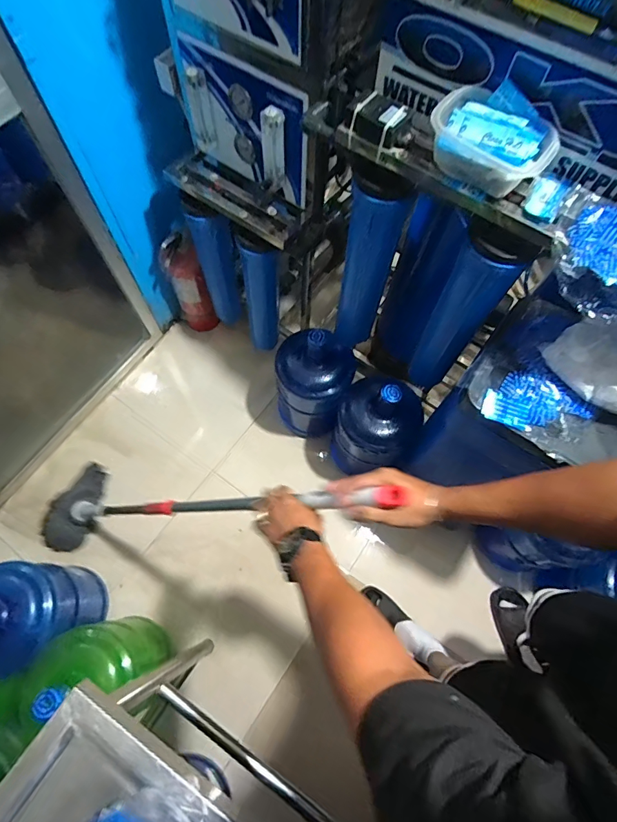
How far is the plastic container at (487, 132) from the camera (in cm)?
63.5
